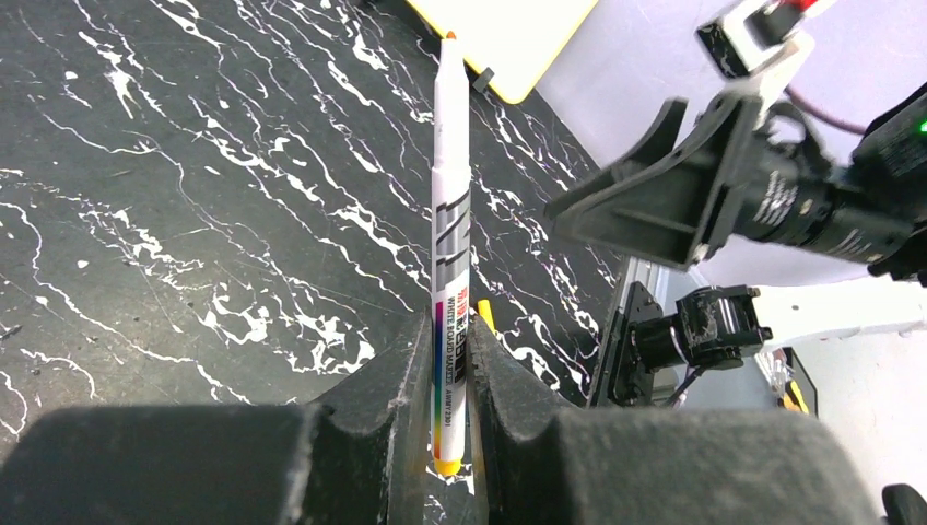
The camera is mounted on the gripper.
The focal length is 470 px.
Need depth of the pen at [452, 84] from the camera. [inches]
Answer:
4.2 in
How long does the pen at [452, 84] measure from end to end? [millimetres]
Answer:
124 mm
